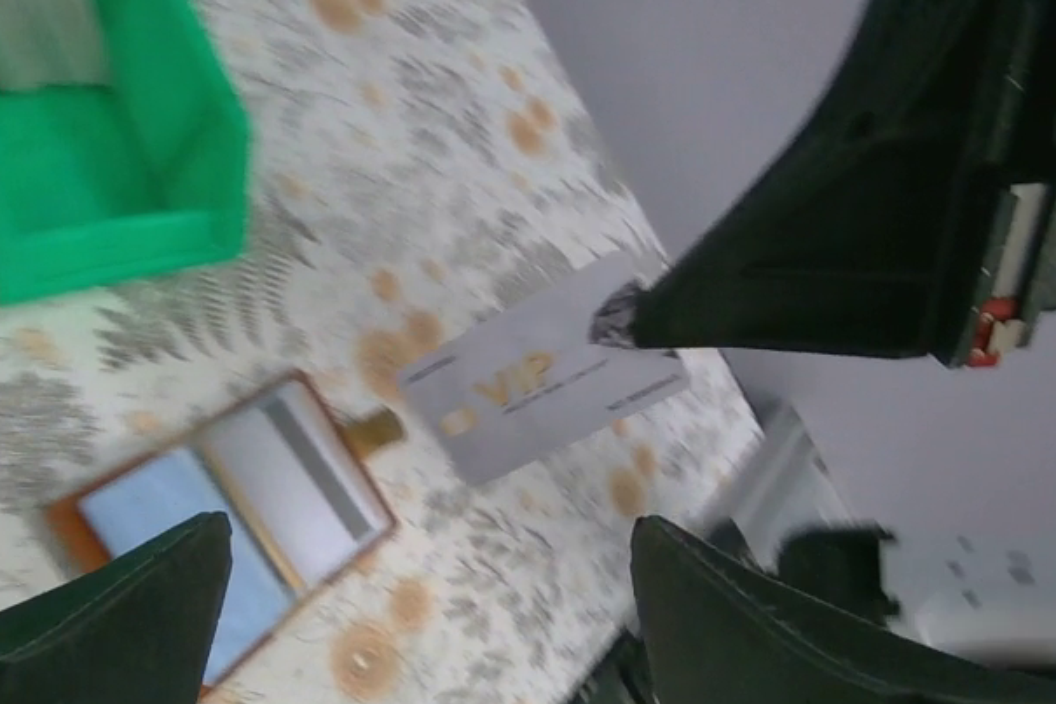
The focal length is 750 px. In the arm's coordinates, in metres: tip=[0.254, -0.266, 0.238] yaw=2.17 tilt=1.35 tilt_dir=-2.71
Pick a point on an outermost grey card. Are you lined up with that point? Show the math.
Outermost grey card: at (533, 379)
Spot straight below the gripper: (99, 646)
Gap right in the picture ≈ 0.070 m
Gap up in the picture ≈ 0.070 m
Picture right, in the arm's axes = (cos(yaw), sin(yaw)) = (cos(2.17), sin(2.17)) = (-0.564, 0.826)
Picture up, in the arm's axes = (-sin(yaw), cos(yaw)) = (-0.826, -0.564)
Move = gap right × picture right + gap up × picture up = 0.070 × (-0.564, 0.826) + 0.070 × (-0.826, -0.564) = (-0.097, 0.018) m
Goal = tip + move = (0.254, -0.266) + (-0.097, 0.018) = (0.157, -0.248) m
Distance to move = √((-0.097)² + 0.018²) = 0.099 m
Lined up (within 0.02 m)? 0.099 ≥ 0.02, so no
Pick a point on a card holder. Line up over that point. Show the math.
Card holder: at (266, 463)
Spot straight below the gripper: (99, 646)
Gap right in the picture ≈ 0.059 m
Gap up in the picture ≈ 0.092 m
Picture right, in the arm's axes = (cos(yaw), sin(yaw)) = (cos(2.17), sin(2.17)) = (-0.564, 0.826)
Picture up, in the arm's axes = (-sin(yaw), cos(yaw)) = (-0.826, -0.564)
Move = gap right × picture right + gap up × picture up = 0.059 × (-0.564, 0.826) + 0.092 × (-0.826, -0.564) = (-0.109, -0.003) m
Goal = tip + move = (0.254, -0.266) + (-0.109, -0.003) = (0.145, -0.269) m
Distance to move = √((-0.109)² + (-0.003)²) = 0.109 m
Already lined up (within 0.02 m)? 0.109 ≥ 0.02, so no
